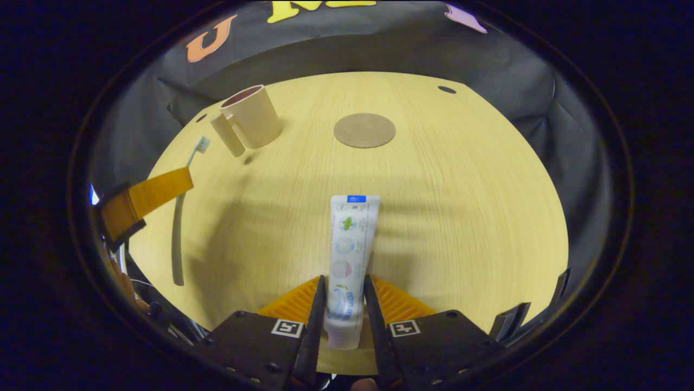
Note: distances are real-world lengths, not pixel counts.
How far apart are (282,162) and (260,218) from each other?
0.297 ft

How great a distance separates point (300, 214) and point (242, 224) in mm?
76

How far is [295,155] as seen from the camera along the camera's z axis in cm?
22.1

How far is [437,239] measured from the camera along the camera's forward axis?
0.152 metres

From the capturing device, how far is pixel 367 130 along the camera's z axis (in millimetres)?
235

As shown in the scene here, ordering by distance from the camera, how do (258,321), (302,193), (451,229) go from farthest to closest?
(302,193) → (451,229) → (258,321)

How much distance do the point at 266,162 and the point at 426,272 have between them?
0.248 m

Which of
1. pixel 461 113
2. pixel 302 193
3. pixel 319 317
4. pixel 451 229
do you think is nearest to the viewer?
pixel 319 317

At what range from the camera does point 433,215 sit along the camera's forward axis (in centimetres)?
16.4

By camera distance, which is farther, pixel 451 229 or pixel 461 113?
pixel 461 113

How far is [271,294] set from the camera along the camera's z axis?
13.5cm

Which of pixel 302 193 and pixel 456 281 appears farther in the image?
pixel 302 193

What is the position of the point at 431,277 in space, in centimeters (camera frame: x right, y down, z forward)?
(7.8, 8.1, 13.4)

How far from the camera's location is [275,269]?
0.149 m

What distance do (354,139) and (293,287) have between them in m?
0.215

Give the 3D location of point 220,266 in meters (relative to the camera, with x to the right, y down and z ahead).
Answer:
(-0.150, 0.088, 0.149)

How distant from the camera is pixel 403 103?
27.8cm

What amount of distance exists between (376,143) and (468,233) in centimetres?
17.0

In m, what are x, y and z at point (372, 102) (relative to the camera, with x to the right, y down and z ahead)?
(0.047, -0.214, 0.282)

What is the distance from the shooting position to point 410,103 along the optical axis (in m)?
0.277

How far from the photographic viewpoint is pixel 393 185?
18.6 cm

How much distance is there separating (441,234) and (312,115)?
0.939 ft
